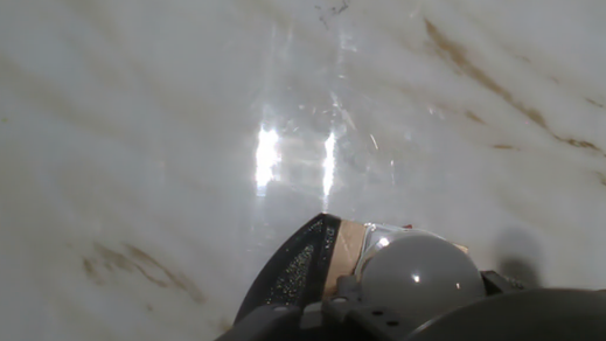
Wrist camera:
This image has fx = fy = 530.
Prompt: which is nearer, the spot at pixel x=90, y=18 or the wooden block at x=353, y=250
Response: The wooden block at x=353, y=250

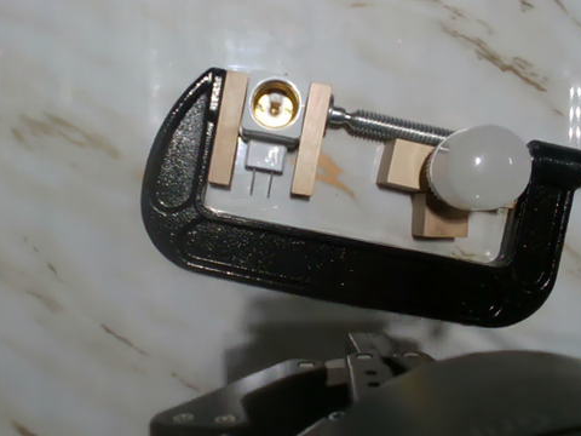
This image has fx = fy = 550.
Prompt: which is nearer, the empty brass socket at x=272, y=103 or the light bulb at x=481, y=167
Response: The light bulb

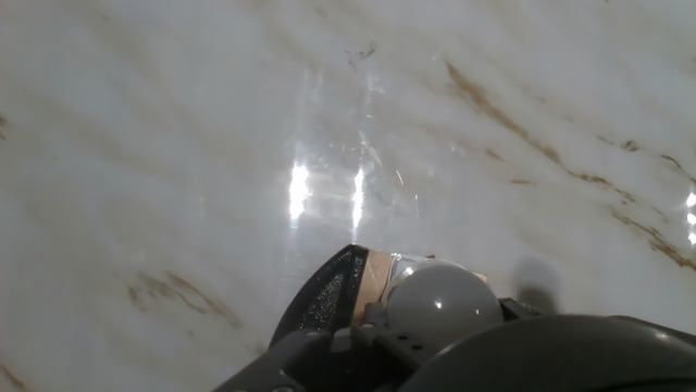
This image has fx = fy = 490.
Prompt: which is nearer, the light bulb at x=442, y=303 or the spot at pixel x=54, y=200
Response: The light bulb at x=442, y=303

